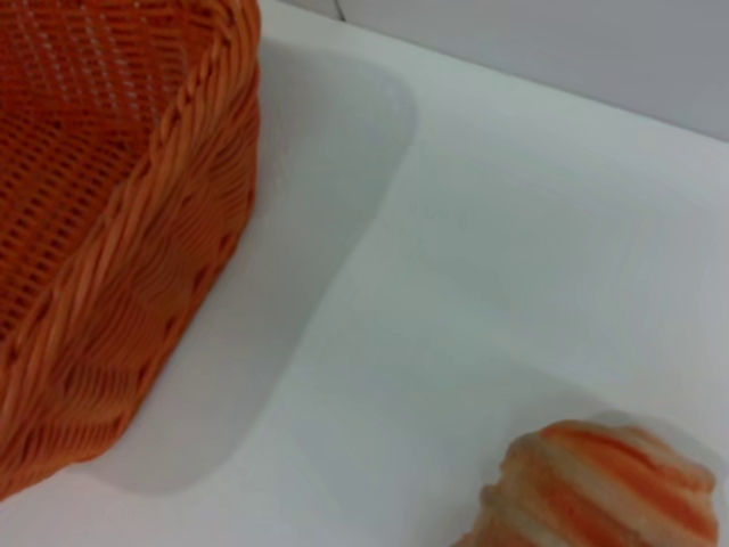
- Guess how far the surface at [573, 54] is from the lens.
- 26.4 centimeters.
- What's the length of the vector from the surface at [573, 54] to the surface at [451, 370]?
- 12.9 centimeters.
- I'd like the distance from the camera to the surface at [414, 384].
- 24.8 centimeters.
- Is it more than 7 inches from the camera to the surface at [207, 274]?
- Yes.
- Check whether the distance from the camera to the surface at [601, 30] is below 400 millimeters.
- Yes.
